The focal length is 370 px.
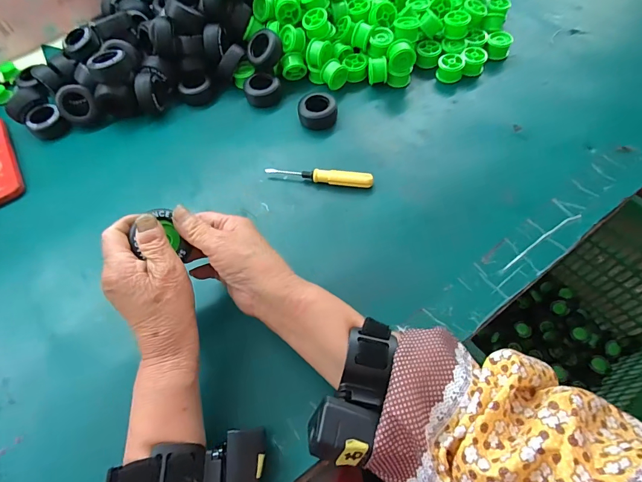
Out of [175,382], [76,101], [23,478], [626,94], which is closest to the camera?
[175,382]

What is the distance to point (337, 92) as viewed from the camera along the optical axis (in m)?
0.506

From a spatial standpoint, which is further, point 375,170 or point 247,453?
point 375,170

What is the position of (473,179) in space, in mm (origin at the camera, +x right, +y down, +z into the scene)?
(173, -70, 417)

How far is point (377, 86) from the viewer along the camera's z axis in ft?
1.666

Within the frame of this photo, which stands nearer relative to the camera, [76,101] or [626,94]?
[626,94]

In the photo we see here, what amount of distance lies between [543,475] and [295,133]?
1.360 ft

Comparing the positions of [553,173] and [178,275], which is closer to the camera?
[178,275]

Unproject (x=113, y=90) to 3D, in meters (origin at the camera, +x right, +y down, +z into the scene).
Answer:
(-0.270, -0.196, 0.480)

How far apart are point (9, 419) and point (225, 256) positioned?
26.0 centimetres

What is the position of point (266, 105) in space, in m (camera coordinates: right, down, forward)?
(-0.075, -0.185, 0.504)

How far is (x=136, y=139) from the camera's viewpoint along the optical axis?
0.495m

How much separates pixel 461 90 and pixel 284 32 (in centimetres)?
25.3

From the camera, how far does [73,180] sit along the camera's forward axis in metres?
0.461

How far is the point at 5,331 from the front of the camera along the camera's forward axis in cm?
37.1

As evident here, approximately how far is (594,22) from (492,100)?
22.9 cm

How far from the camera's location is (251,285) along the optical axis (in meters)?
0.281

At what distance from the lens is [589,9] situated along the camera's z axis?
557 mm

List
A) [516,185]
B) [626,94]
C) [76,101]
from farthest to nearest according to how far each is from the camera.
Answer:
[76,101]
[626,94]
[516,185]

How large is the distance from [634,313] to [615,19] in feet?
2.190

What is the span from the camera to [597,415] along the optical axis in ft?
0.729

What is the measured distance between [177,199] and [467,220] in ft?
1.085

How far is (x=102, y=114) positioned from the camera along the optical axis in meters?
0.493
